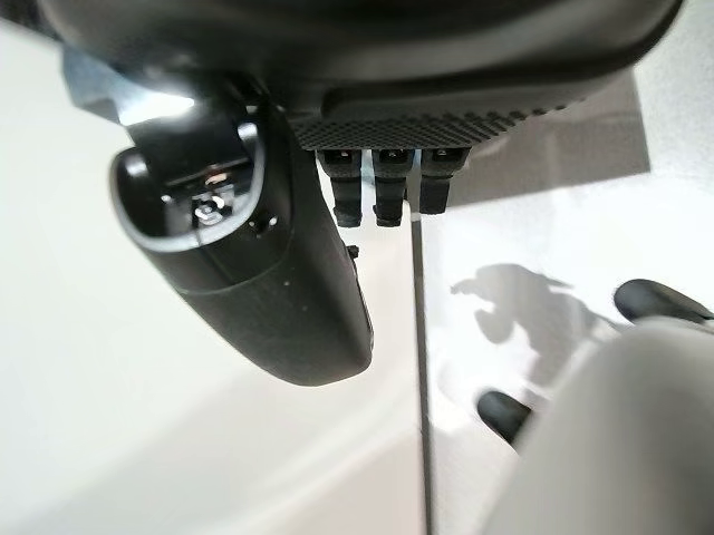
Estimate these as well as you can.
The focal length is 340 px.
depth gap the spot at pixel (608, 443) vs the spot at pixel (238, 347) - 0.059 m.
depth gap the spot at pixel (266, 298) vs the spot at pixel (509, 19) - 0.021 m.
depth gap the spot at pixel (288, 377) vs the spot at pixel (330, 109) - 0.038 m.
